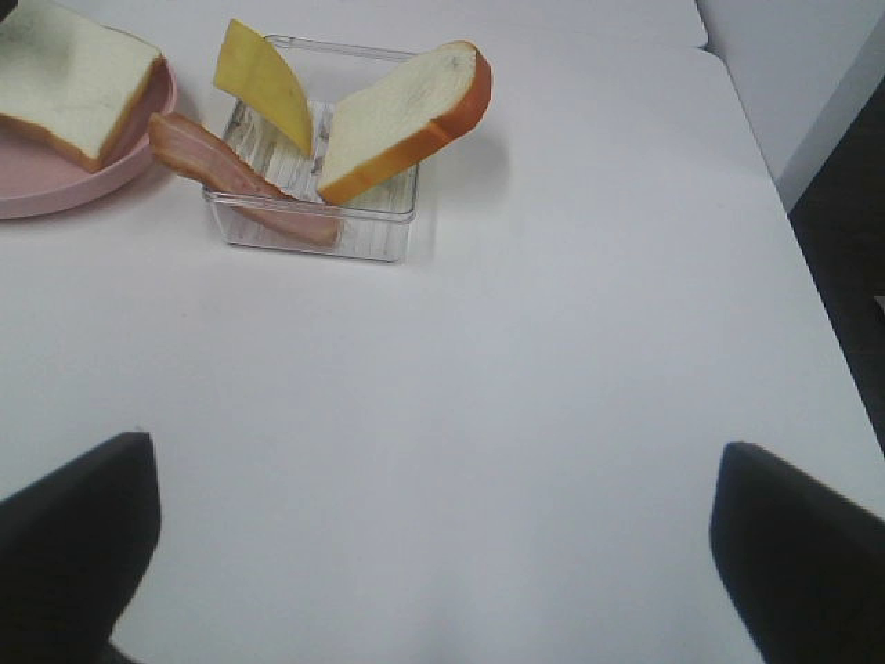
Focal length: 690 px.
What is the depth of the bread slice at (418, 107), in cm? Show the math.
Real size ≈ 13.0 cm
Opposite edges: (323, 165), (489, 65)
Size in the image = √((489 - 323)² + (165 - 65)²) = 194 px
Distance from the camera = focal length · real size / size in the image = 690 · 13.0 / 194 = 46.2 cm
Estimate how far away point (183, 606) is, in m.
0.317
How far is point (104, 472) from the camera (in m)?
0.100
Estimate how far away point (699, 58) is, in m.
0.648
